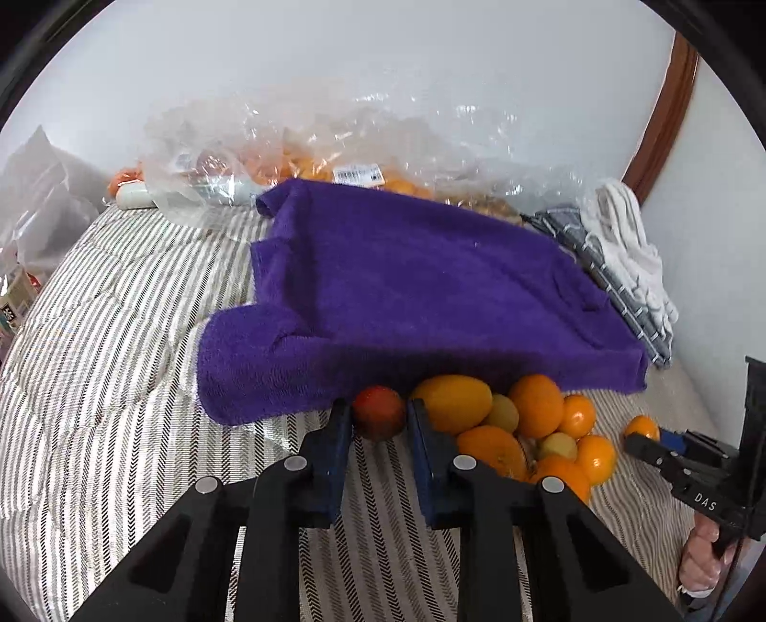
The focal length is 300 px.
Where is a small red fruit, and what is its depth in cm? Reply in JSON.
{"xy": [379, 413], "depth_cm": 11.5}
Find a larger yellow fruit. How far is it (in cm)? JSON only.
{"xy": [455, 402], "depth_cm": 12.7}
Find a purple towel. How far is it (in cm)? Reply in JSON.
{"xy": [407, 287], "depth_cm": 22.1}
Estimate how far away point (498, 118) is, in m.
0.34
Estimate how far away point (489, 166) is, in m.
0.35
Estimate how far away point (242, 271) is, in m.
0.20
